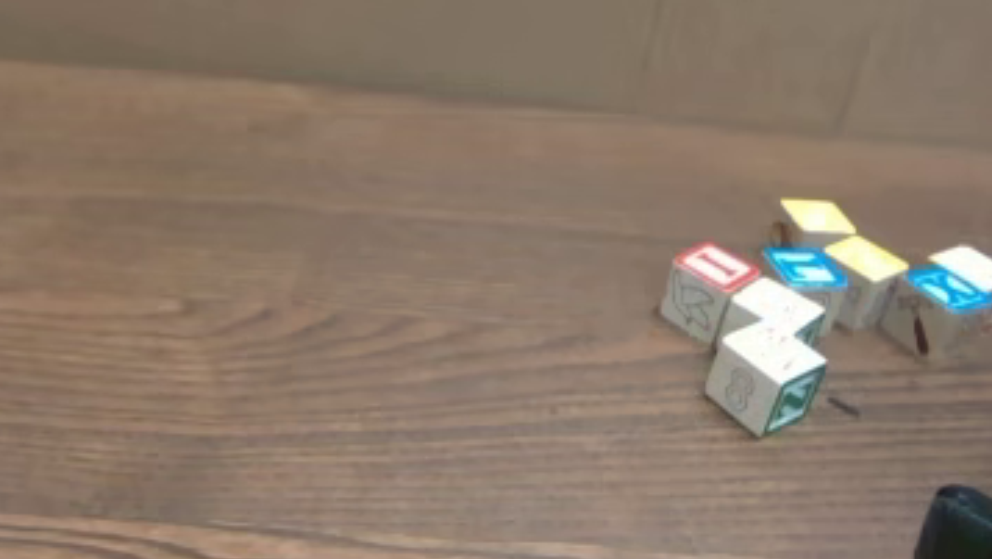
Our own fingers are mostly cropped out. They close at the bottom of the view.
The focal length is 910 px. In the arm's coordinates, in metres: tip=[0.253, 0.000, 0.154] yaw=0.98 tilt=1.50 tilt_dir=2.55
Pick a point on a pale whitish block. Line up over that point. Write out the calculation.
Pale whitish block: pixel (768, 368)
Where the gripper would land: below the image
Gap right in the image ~ 0.146 m
Gap up in the image ~ 0.208 m
Image right, in the arm's axes = (cos(yaw), sin(yaw)) = (cos(0.98), sin(0.98)) = (0.557, 0.830)
Image up, in the arm's axes = (-sin(yaw), cos(yaw)) = (-0.830, 0.557)
Move = gap right * image right + gap up * image up = 0.146 * (0.557, 0.830) + 0.208 * (-0.830, 0.557) = (-0.091, 0.237) m
Target = tip + move = (0.253, 0.000) + (-0.091, 0.237) = (0.162, 0.237) m
Distance to move = sqrt((-0.091)**2 + 0.237**2) = 0.254 m
Already lined up (within 0.02 m)? 0.254 >= 0.02, so no
